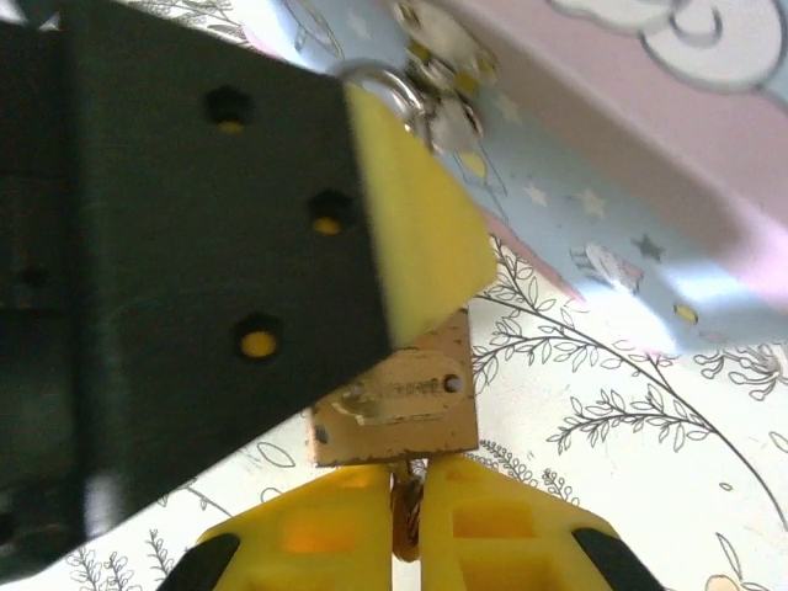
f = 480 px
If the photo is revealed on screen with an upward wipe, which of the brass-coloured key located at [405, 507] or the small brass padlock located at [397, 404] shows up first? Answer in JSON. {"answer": "the brass-coloured key"}
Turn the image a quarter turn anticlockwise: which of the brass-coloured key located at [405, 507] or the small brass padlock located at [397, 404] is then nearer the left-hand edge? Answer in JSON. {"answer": "the small brass padlock"}
